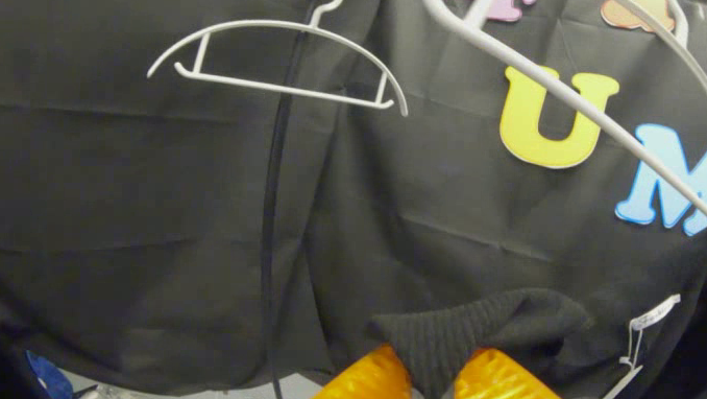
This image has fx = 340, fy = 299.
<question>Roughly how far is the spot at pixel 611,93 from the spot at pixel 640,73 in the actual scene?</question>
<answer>12.7 centimetres</answer>
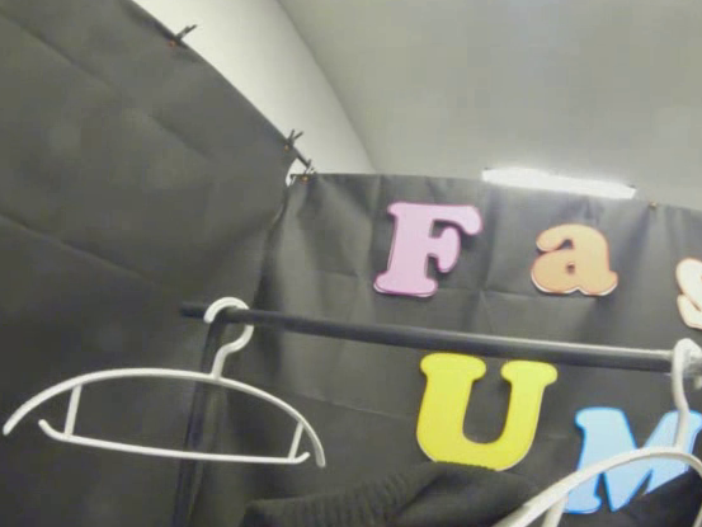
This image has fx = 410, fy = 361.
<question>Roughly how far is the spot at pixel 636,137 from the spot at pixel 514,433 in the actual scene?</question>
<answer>226.5 centimetres</answer>
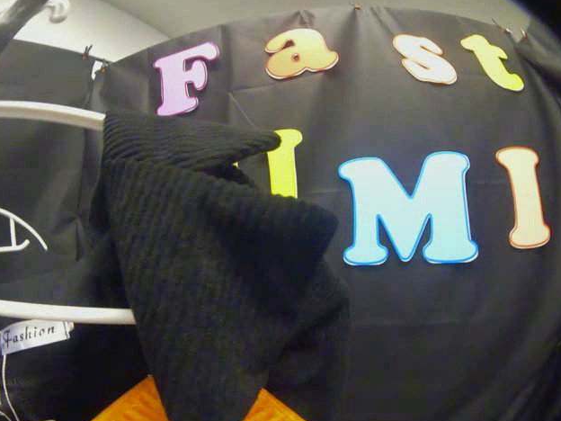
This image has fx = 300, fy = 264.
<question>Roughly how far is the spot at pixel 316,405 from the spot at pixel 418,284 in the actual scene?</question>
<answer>57.8 centimetres</answer>
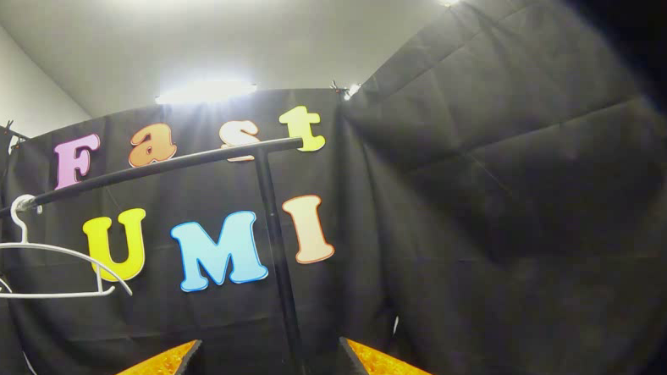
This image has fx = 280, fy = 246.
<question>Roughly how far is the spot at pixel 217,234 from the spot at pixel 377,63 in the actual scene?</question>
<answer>293.5 centimetres</answer>
